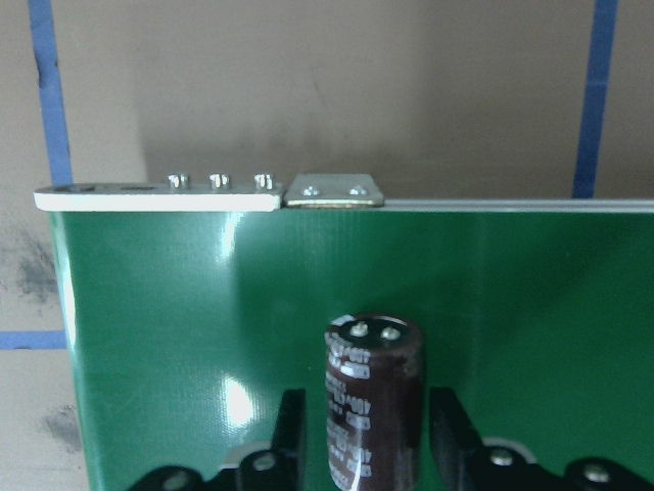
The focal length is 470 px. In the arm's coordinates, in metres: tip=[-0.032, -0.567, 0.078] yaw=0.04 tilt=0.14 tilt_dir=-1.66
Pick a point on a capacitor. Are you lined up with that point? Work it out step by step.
Capacitor: at (375, 364)
Where the gripper would land: (366, 416)
Offset right in the picture ≈ 0.001 m
Offset up in the picture ≈ 0.029 m
Picture right, in the arm's axes = (cos(yaw), sin(yaw)) = (cos(0.04), sin(0.04)) = (0.999, 0.040)
Picture up, in the arm's axes = (-sin(yaw), cos(yaw)) = (-0.040, 0.999)
Move = offset right × picture right + offset up × picture up = 0.001 × (0.999, 0.040) + 0.029 × (-0.040, 0.999) = (0.000, 0.029) m
New position = tip + move = (-0.032, -0.567) + (0.000, 0.029) = (-0.032, -0.538) m
Length of the move = √(0.000² + 0.029²) = 0.029 m
Lined up (within 0.02 m)? 0.029 ≥ 0.02, so no
